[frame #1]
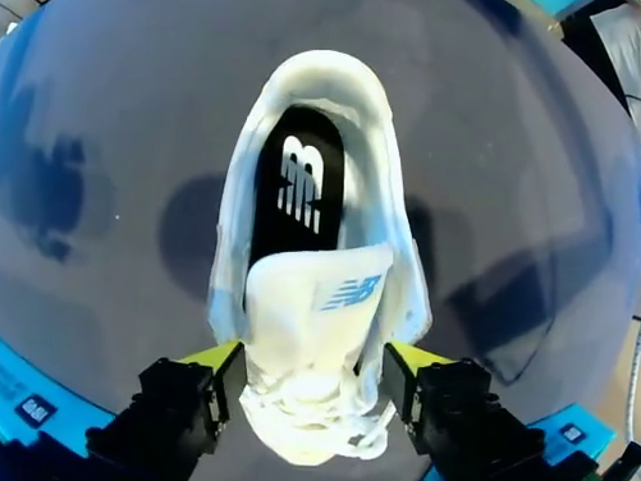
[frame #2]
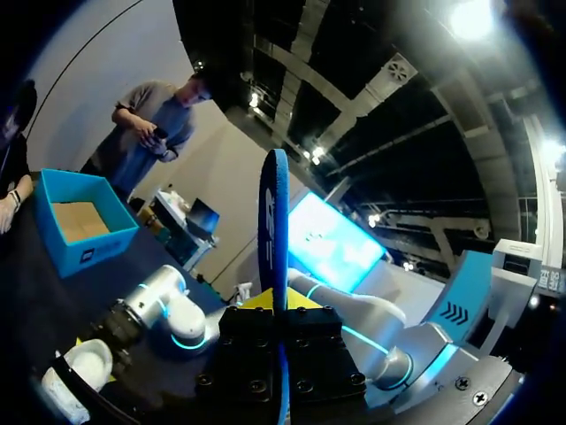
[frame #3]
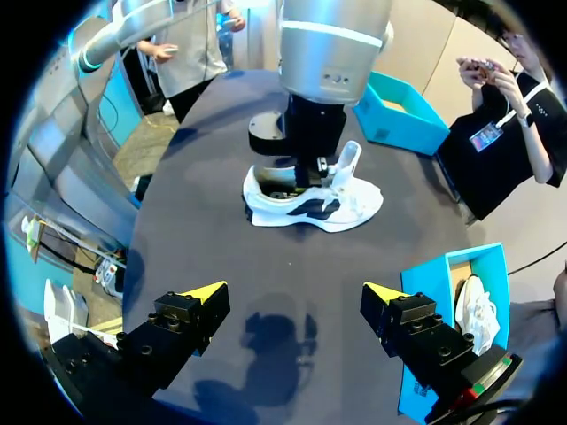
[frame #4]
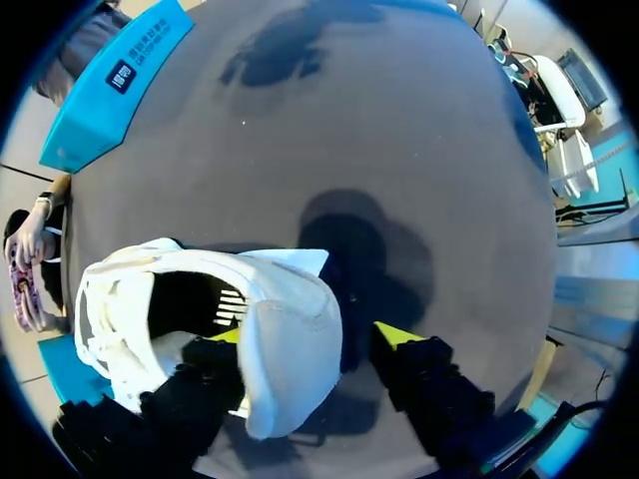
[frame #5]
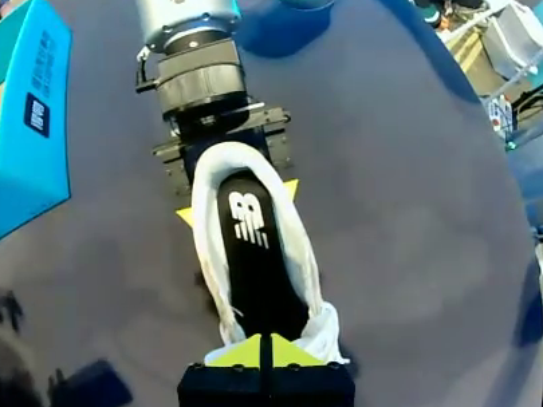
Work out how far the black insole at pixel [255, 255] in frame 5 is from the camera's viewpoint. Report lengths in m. 0.270 meters
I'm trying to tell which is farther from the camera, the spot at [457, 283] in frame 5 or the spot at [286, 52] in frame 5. the spot at [286, 52] in frame 5
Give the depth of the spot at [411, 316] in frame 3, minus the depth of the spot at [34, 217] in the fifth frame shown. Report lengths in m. -0.241 meters
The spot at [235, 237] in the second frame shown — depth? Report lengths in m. 2.254 meters
